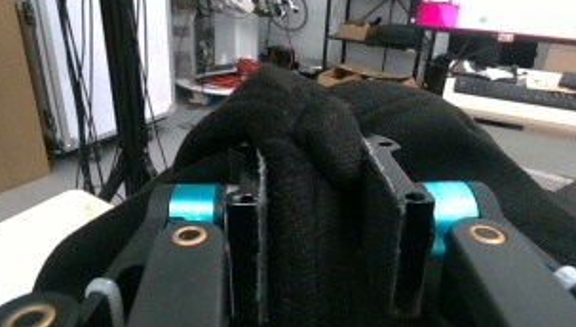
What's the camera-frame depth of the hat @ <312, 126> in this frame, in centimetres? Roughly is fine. Approximately 10 centimetres
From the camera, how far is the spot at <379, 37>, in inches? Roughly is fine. Approximately 114 inches
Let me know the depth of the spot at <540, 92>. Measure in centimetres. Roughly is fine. Approximately 134 centimetres
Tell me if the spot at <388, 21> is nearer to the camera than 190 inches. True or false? True
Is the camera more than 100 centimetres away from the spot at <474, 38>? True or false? True
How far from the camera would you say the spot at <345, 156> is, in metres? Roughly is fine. Approximately 0.10 metres
